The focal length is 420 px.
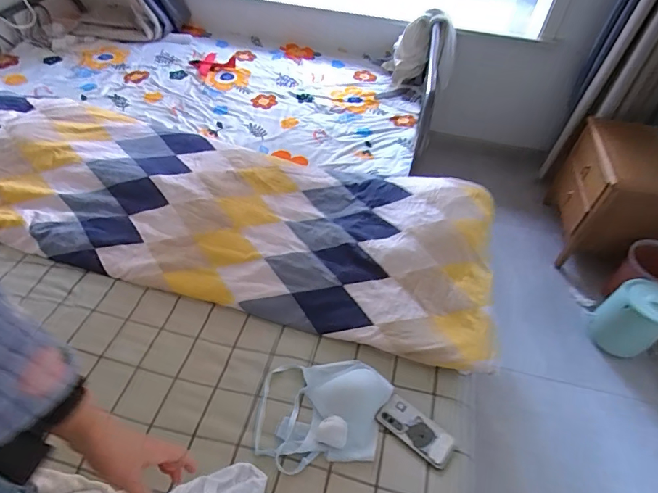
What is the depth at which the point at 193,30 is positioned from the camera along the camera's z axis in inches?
81.36

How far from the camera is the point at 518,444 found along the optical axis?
142.4 cm

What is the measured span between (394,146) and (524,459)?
3.899ft

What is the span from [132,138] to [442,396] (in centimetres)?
124.4

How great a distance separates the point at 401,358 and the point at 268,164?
2.437 feet

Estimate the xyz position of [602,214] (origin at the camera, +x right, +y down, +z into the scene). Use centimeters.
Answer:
(106.2, -12.5, 161.4)

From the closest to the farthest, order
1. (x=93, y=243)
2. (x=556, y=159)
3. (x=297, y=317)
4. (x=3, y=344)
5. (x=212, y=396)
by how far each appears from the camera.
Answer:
(x=3, y=344) < (x=212, y=396) < (x=297, y=317) < (x=93, y=243) < (x=556, y=159)

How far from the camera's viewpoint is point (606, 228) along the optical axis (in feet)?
5.386

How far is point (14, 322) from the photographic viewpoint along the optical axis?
1.147 feet

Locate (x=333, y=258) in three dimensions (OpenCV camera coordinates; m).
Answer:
(0.011, 0.032, 1.108)

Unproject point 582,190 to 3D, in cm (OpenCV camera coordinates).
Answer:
(106.3, -23.5, 174.1)

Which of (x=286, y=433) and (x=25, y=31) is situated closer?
(x=286, y=433)

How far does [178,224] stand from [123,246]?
0.154 metres

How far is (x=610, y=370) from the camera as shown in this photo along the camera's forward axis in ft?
4.956

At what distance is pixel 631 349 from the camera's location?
4.922 ft

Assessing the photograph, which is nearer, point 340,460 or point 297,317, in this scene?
point 340,460

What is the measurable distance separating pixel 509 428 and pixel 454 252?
766 mm

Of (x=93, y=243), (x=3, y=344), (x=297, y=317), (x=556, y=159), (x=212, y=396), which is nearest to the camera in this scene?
(x=3, y=344)

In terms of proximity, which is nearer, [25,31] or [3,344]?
[3,344]

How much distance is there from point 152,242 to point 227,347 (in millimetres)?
382

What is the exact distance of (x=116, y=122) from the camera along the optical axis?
1429mm

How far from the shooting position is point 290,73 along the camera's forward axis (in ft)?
6.182

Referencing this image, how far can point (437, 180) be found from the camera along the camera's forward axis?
1231 millimetres
